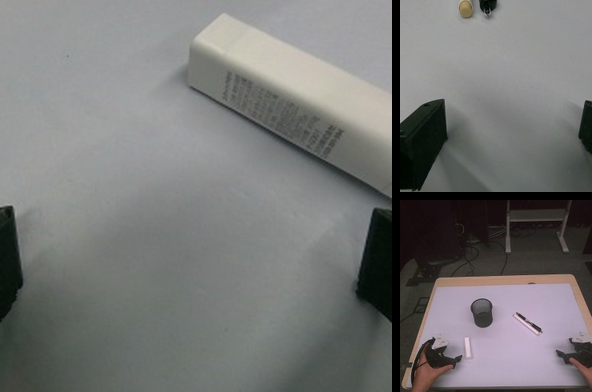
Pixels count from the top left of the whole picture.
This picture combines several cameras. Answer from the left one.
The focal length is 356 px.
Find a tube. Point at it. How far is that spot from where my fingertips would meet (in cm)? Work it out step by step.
Where the fingertips would meet: at (188, 219), depth ≈ 11.4 cm
Tube: at (335, 123), depth ≈ 9.7 cm
Ahead = object depth − fingertip depth = 9.7 − 11.4 = -1.7 cm
Right of the fingertips ≈ 3.9 cm
Down from the fingertips ≈ -2.8 cm
Total distance = √(ahead² + right² + down²) = √((-1.7)² + 3.9² + (-2.8)²) = 5.1 cm
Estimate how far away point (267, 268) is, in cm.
10.0
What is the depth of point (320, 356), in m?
0.09
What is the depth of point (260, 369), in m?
0.09
